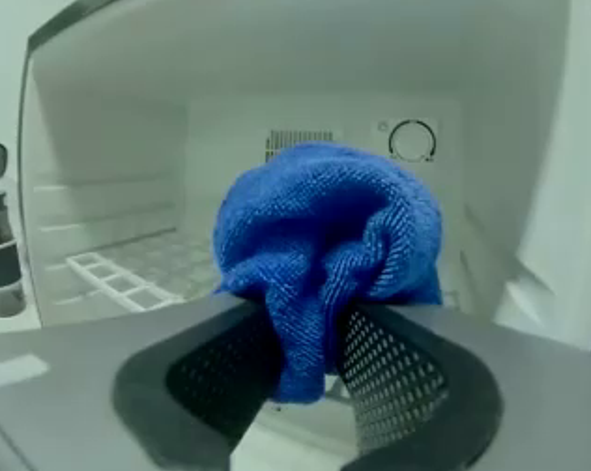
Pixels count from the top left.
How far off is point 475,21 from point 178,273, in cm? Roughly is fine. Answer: A straight line from point 178,273 to point 475,21 would be 30cm long.
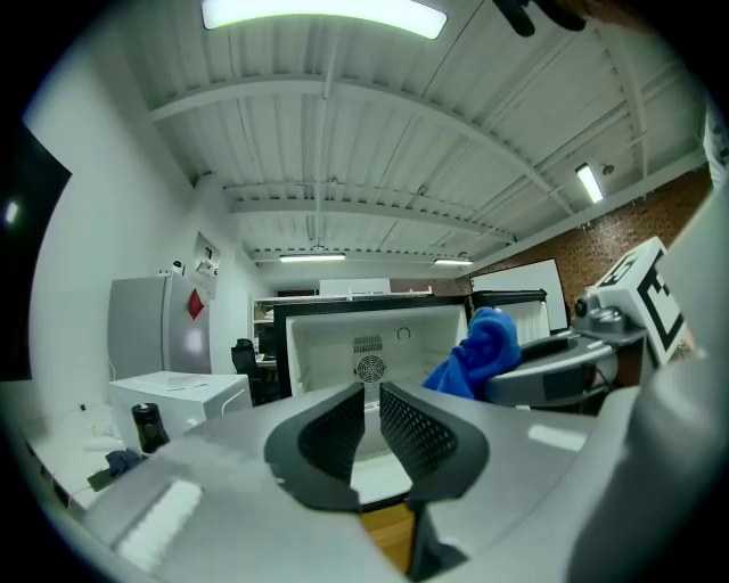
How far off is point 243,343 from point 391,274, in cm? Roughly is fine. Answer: A straight line from point 391,274 to point 243,343 would be 340cm long.
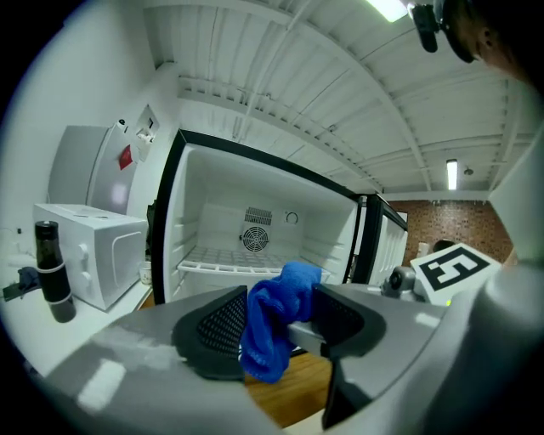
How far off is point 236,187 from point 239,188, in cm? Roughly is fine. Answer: A straight line from point 239,188 to point 236,187 would be 1cm long.
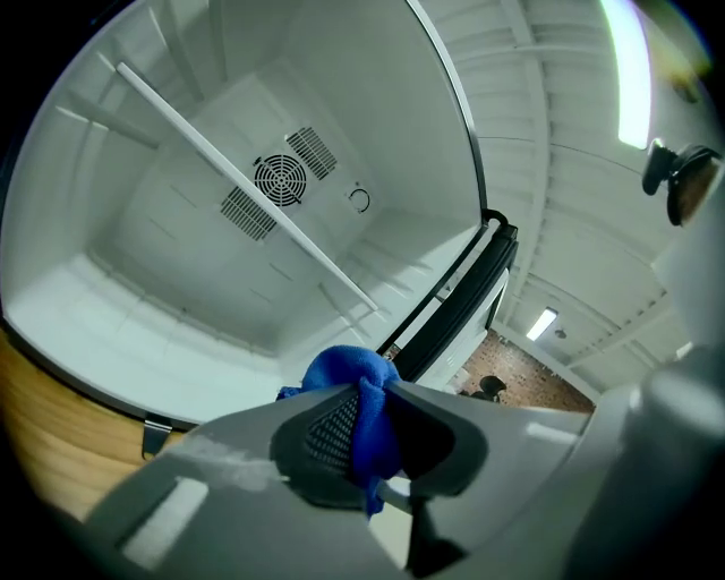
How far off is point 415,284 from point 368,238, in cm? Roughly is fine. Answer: A straight line from point 368,238 to point 415,284 would be 15cm long.
